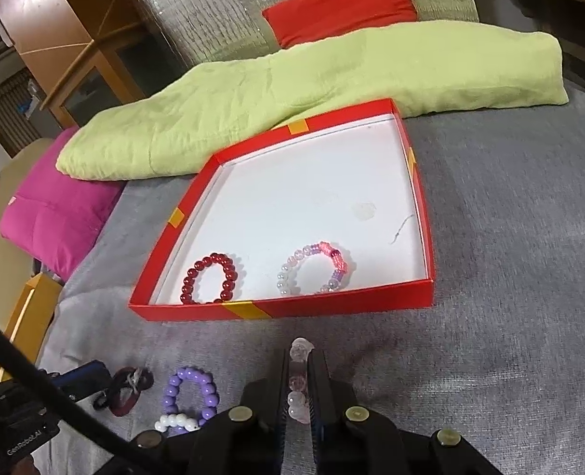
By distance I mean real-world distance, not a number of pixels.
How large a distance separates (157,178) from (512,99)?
58.1 cm

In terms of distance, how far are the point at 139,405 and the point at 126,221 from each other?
364mm

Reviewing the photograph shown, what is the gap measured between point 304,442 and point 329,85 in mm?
385

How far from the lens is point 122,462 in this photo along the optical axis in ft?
0.157

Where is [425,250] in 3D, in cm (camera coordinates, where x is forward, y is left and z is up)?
(17.8, -8.6, -0.7)

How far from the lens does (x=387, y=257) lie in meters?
0.201

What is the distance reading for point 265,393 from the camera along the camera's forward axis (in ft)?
0.279

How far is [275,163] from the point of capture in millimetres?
360

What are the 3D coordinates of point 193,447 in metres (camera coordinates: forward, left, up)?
(0.057, 0.025, -0.052)

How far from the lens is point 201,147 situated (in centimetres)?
41.0

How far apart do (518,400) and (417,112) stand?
0.323m

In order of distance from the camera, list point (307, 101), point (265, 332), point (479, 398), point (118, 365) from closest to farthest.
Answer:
point (479, 398) < point (265, 332) < point (118, 365) < point (307, 101)

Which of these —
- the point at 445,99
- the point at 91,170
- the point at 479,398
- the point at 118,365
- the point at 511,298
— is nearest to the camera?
the point at 479,398

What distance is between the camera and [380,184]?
25.5 centimetres

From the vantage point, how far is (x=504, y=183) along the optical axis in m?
0.206

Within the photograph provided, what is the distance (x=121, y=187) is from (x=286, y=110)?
1.330ft

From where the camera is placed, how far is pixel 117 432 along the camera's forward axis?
0.612 feet

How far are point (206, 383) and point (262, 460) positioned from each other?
0.144m

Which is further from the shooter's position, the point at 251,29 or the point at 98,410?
the point at 251,29

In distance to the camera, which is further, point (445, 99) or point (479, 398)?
point (445, 99)

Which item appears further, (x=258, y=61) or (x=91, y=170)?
(x=258, y=61)

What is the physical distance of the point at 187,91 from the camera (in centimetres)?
55.8

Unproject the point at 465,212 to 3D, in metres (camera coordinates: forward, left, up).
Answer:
(0.202, -0.134, 0.024)
